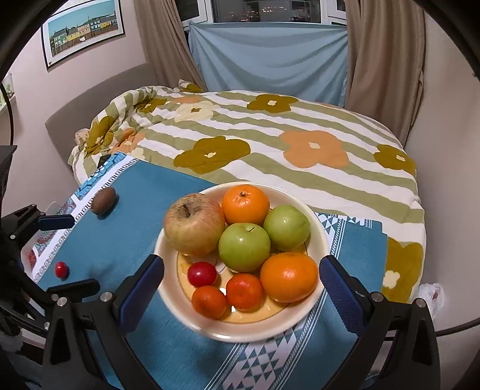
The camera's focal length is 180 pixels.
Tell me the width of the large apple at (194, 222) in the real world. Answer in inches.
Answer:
2.7 in
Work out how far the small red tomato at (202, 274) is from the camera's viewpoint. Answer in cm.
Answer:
18.3 cm
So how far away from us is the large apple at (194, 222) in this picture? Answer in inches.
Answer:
7.1 in
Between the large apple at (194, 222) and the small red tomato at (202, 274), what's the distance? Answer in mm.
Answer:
56 mm
